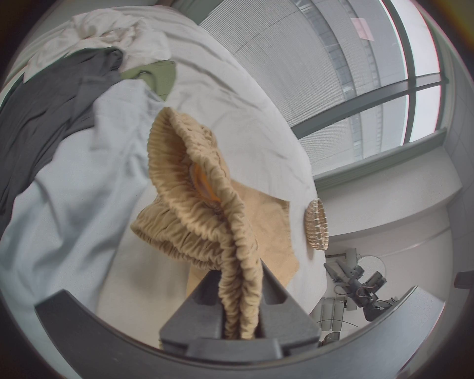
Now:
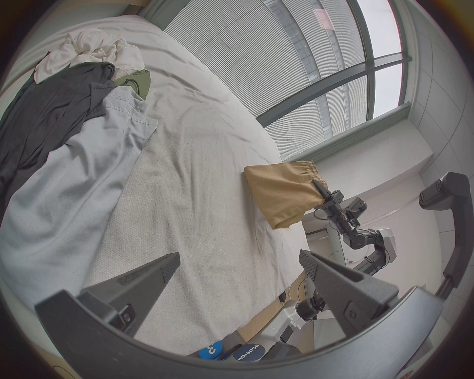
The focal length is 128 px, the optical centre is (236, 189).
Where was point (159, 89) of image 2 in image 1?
[188, 87]
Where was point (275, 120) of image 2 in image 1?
[309, 134]
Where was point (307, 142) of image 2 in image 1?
[340, 160]
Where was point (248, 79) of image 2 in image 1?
[286, 85]
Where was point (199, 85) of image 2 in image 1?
[236, 87]
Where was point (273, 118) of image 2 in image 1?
[307, 132]
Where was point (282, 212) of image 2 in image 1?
moved
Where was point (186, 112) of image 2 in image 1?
[219, 120]
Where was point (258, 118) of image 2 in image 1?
[292, 128]
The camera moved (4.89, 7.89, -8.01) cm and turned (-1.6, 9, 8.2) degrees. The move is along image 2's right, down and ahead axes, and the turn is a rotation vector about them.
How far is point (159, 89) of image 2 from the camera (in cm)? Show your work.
In image 1: (188, 87)
Lens distortion: too large to triangulate
Depth by eye: about 29.1 cm
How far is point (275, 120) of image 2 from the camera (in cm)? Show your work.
In image 1: (309, 134)
Lens distortion: too large to triangulate
Depth by eye: about 137.5 cm
